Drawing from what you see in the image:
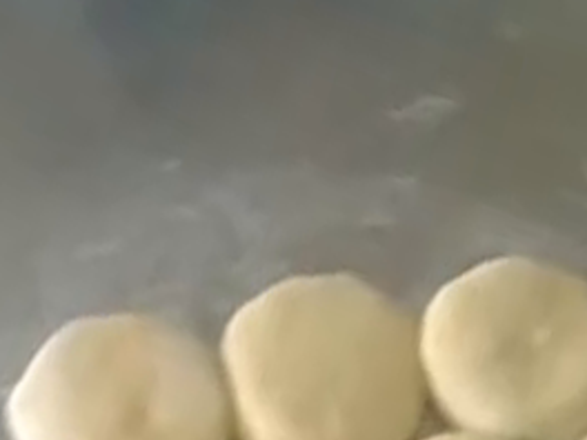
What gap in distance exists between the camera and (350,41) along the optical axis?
1.742 feet

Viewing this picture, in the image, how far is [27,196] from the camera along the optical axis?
1.619 feet

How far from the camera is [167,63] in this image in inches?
20.65

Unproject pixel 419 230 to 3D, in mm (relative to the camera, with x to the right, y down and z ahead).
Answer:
(39, 3, 494)

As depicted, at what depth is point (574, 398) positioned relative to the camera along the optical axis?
17.82 inches

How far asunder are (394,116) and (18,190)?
0.398 ft

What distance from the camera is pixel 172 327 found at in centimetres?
46.0

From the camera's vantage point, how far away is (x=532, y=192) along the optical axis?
19.80 inches

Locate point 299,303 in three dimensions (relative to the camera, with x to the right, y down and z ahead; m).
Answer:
(0.002, 0.024, 0.458)

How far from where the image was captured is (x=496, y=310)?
1.505 feet

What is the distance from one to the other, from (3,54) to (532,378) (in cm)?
20.2

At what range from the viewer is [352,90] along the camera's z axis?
522 millimetres

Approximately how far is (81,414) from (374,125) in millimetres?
142

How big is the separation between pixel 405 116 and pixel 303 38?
0.144 ft

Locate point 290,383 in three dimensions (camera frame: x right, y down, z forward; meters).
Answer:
(-0.001, 0.045, 0.443)
